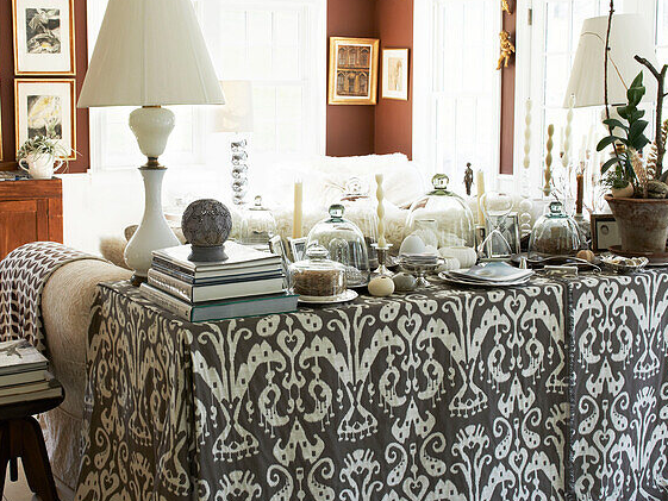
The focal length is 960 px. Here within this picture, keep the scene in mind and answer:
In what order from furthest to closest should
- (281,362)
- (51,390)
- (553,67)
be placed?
(553,67)
(51,390)
(281,362)

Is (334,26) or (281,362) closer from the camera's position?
(281,362)

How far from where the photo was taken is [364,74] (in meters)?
8.84

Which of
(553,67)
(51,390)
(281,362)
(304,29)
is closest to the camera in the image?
(281,362)

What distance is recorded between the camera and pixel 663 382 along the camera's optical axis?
3389 millimetres

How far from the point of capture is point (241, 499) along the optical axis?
8.48 ft

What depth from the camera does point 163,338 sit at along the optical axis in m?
2.55

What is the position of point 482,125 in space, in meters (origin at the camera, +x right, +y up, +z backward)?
(1.17, 1.00, -7.76)

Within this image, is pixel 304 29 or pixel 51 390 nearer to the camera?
pixel 51 390

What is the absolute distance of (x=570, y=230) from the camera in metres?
3.49

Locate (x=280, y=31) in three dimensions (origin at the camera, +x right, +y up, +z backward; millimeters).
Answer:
(-474, 1938, -8434)

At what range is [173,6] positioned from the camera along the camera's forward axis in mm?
2885

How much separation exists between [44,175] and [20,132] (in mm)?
495

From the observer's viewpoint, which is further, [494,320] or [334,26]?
[334,26]

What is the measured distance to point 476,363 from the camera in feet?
9.76

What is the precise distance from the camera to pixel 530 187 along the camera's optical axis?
7.17 meters

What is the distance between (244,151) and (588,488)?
400 cm

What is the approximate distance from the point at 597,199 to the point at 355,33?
376 centimetres

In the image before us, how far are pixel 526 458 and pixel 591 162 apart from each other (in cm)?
370

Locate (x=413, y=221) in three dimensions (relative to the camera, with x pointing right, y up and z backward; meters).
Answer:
(0.29, 0.10, -3.52)

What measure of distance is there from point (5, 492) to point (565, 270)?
7.12 ft

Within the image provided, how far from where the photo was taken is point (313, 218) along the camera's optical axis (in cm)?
509

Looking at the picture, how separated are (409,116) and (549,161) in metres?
4.70
